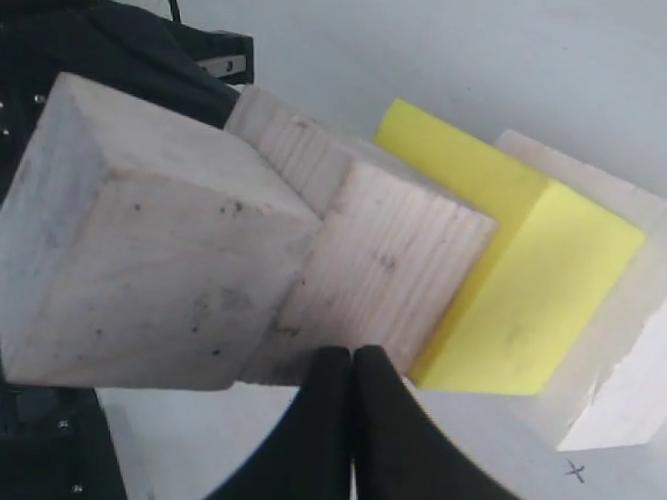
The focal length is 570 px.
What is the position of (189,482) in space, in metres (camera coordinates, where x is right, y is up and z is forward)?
(-0.109, -0.176, 0.446)

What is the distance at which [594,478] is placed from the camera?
0.783 ft

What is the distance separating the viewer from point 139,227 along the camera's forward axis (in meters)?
0.085

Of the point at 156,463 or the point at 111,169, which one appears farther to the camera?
the point at 156,463

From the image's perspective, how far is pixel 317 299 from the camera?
0.372 feet

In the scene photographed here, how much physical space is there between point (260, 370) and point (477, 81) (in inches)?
10.15

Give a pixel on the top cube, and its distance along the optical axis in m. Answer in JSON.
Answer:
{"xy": [138, 265], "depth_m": 0.088}

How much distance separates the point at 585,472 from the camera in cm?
24.2

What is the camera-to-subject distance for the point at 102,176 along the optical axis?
7.9 cm

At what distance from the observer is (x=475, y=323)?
13.8 centimetres

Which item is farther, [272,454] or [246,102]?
[246,102]

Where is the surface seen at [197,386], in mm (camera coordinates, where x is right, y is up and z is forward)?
(-25, -25, 107)

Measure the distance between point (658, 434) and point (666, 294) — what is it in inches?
3.86

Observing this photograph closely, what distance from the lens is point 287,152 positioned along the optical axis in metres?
0.117

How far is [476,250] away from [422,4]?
285mm

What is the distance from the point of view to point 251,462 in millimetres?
77

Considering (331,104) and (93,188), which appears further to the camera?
(331,104)
